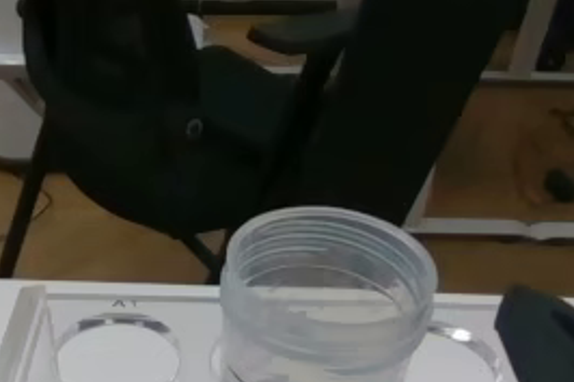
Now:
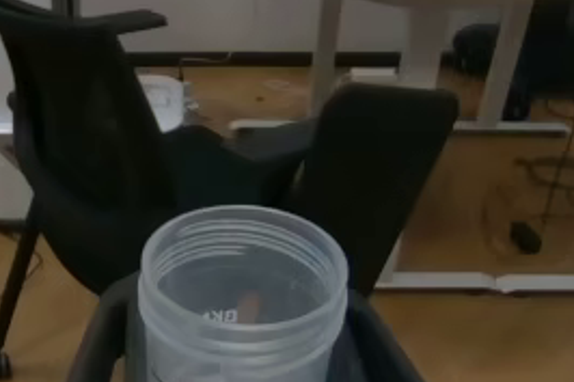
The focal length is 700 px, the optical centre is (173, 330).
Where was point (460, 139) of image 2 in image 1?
[490, 89]
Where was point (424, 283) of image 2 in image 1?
[453, 229]
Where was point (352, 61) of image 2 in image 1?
hidden
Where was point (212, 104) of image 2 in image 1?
hidden
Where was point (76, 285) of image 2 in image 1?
[88, 226]
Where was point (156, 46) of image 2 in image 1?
out of view
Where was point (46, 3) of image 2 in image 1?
out of view
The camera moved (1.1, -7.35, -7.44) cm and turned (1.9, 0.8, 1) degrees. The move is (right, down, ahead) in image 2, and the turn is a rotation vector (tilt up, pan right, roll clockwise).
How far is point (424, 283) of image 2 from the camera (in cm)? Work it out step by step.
Match in image 1: (453, 229)
Lens distortion: small
With the camera's turn undone = (453, 229) rotated by (-1.9, -0.8, -1) degrees = (439, 248)
Shift in y = 248 - 283 = -35 px
Pixels from centre = 248 - 330 = -82 px
Depth = (focal length * move down - pixels from centre * move ahead) / shift = (700 * (-7.35) - (-82) * (-7.44)) / (-35) = (-5145 - 610.08) / (-35) = -5755.08 / (-35) = 164.4 cm
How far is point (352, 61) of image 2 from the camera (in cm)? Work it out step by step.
Match in image 1: hidden, so can't triangulate
Estimated depth ≈ 298.6 cm
